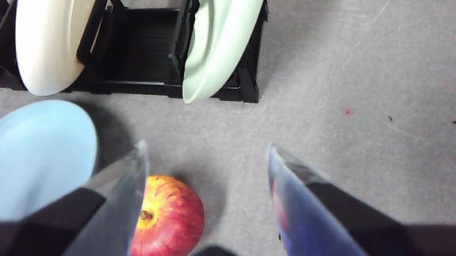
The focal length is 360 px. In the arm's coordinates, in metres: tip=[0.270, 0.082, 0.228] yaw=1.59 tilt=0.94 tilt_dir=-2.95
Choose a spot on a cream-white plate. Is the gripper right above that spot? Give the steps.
Cream-white plate: at (60, 0)
Where the gripper would land: (259, 241)
Gap right in the picture ≈ -0.136 m
Gap up in the picture ≈ 0.161 m
Picture right, in the arm's axes = (cos(yaw), sin(yaw)) = (cos(1.59), sin(1.59)) = (-0.019, 1.000)
Picture up, in the arm's axes = (-sin(yaw), cos(yaw)) = (-1.000, -0.019)
Move = gap right · picture right + gap up · picture up = -0.136 · (-0.019, 1.000) + 0.161 · (-1.000, -0.019) = (-0.158, -0.139) m
Target = tip + move = (0.270, 0.082) + (-0.158, -0.139) = (0.112, -0.057) m
Distance to move = √((-0.158)² + (-0.139)²) = 0.210 m
Lined up (within 0.02 m)? 0.210 ≥ 0.02, so no
